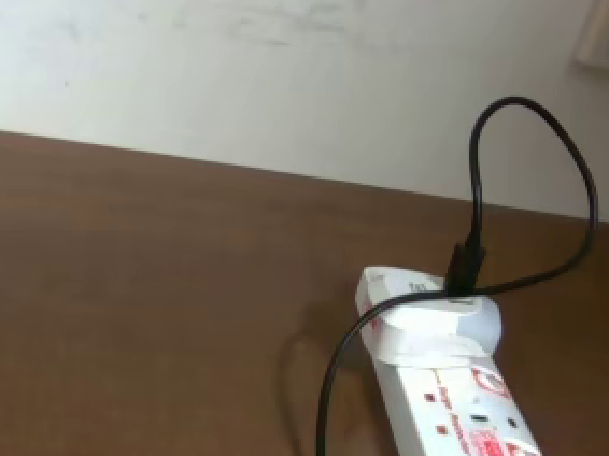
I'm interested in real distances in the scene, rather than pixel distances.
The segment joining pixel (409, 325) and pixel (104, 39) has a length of 14.1 in.
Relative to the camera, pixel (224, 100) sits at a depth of 23.8 in.
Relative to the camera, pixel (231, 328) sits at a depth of 16.3 in.
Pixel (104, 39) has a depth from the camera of 22.2 in.
